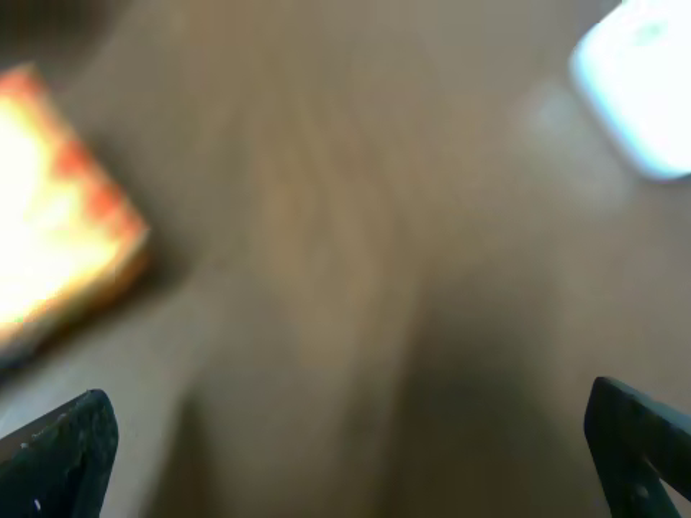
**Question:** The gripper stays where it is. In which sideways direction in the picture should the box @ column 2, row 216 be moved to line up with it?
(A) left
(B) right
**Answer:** (B)

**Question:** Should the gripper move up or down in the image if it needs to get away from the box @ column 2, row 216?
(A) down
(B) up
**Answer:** (A)

